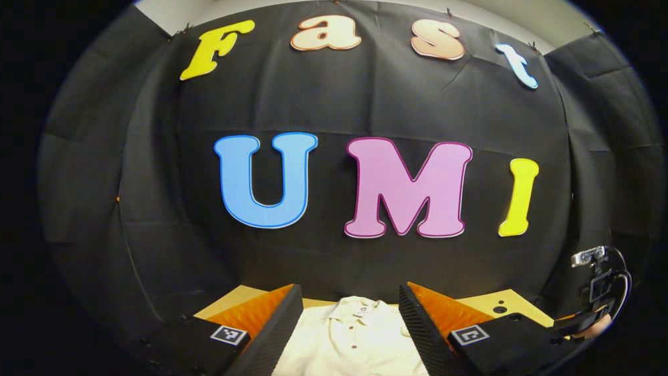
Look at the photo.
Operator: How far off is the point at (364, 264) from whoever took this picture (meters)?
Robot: 0.613 meters
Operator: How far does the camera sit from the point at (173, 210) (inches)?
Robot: 25.7 inches
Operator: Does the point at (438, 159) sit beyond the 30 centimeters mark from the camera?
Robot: yep
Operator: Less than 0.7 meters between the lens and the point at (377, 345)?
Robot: yep
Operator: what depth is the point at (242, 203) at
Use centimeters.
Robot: 61.6 centimeters
